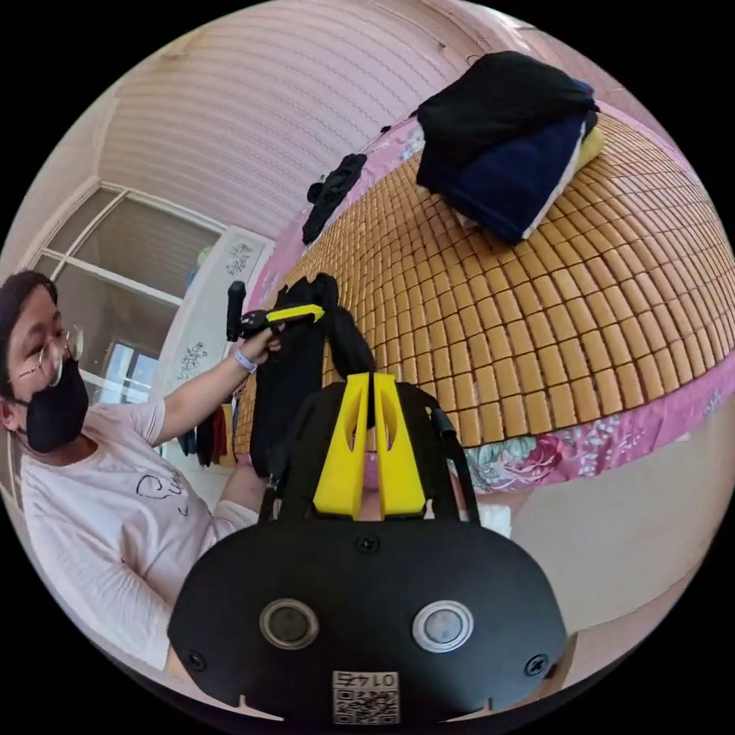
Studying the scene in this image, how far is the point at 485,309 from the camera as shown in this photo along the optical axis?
23.2 centimetres

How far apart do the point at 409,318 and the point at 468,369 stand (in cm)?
12.8

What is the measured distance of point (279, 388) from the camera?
22.91 inches

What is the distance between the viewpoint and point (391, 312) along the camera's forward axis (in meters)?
0.350

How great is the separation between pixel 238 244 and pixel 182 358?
1.152 metres

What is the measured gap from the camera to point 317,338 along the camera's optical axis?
0.497 m

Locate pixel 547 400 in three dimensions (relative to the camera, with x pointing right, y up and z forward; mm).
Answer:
(173, -25, 163)

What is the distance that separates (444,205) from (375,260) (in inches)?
7.39

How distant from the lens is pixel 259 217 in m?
1.532

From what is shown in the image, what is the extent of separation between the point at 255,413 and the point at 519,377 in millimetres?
761

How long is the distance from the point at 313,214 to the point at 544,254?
1.004m

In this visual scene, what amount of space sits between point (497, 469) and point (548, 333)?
0.155m

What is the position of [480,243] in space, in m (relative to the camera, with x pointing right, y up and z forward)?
(0.164, 0.191, 0.253)

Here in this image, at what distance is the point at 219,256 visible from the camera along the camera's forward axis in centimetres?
139.4

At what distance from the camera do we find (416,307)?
0.314 m

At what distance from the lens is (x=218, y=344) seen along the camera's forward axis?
128.8cm

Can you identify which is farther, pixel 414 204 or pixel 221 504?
pixel 221 504

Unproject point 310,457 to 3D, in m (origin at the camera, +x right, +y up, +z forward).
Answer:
(-0.020, -0.029, 0.071)

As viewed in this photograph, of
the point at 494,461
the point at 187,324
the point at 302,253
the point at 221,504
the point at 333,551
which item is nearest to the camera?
the point at 333,551

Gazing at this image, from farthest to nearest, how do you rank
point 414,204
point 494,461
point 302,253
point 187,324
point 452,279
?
point 187,324, point 302,253, point 414,204, point 452,279, point 494,461

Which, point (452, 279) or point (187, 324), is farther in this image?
point (187, 324)

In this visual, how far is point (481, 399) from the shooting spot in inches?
8.42

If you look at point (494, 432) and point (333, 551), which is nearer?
point (333, 551)
